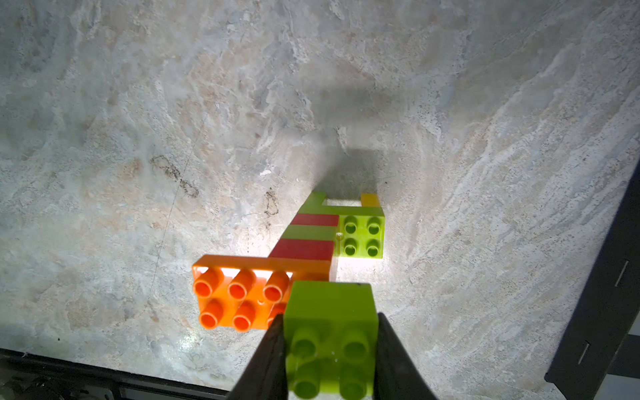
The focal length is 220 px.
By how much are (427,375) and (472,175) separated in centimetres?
23.1

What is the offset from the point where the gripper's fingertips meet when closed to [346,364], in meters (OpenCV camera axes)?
(0.006, -0.003, -0.026)

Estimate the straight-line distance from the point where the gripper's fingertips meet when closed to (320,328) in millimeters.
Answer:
30

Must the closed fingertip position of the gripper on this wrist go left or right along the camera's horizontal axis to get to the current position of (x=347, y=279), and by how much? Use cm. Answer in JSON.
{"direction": "right", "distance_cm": 2.3}

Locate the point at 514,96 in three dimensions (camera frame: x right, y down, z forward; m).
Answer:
(0.155, -0.078, 0.185)

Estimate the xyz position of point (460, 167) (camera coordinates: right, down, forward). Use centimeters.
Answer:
(12.1, -2.5, 20.3)

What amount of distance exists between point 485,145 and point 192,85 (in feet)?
0.872

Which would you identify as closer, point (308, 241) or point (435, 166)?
point (308, 241)

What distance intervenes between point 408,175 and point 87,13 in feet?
1.023

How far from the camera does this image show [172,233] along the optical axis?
24.7cm

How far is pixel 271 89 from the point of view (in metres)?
0.198

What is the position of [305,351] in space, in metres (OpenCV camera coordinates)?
(-0.007, 0.045, 0.070)

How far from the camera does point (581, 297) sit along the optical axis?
217mm

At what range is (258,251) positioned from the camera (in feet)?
0.797

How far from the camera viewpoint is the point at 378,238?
0.166 meters

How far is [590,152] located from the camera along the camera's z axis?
7.47 inches

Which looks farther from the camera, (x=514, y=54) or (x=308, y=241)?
(x=514, y=54)

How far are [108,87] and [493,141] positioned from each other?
35.3cm

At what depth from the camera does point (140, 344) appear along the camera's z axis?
299 mm

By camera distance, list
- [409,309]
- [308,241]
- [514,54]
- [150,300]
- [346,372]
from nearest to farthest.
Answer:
1. [346,372]
2. [308,241]
3. [514,54]
4. [409,309]
5. [150,300]

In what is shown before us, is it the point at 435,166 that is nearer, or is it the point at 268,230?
the point at 435,166

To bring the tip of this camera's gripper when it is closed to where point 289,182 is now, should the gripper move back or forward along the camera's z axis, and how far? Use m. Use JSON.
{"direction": "forward", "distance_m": 0.124}

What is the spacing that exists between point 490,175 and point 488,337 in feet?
0.555

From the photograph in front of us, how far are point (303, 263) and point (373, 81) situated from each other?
0.156 metres

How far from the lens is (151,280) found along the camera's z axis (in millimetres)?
268

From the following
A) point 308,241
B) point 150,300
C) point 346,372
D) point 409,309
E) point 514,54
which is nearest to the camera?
point 346,372

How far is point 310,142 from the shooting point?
0.208 meters
